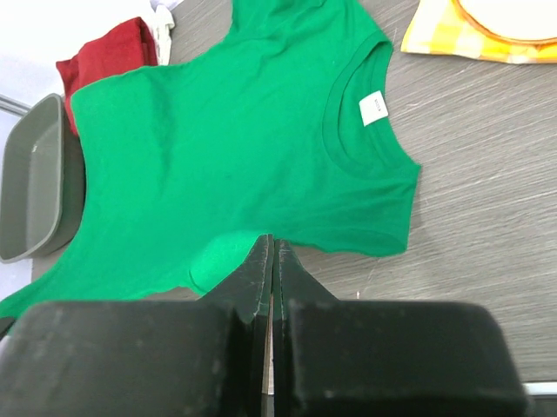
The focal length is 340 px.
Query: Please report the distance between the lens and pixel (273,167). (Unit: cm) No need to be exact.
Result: Roughly 47 centimeters.
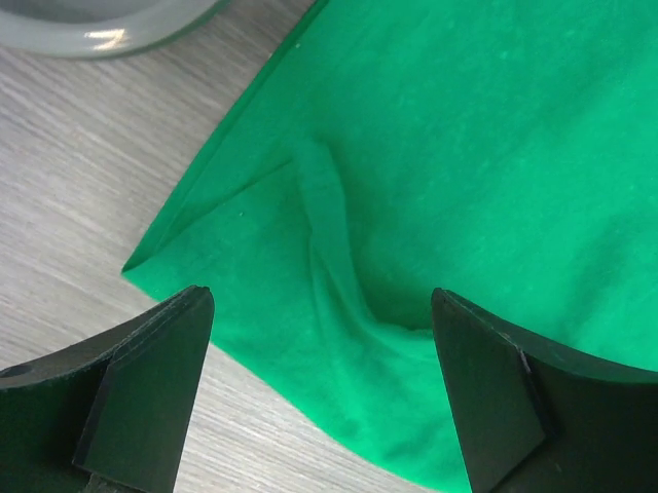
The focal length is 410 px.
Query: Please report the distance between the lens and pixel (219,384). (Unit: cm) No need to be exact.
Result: Roughly 21 centimeters.
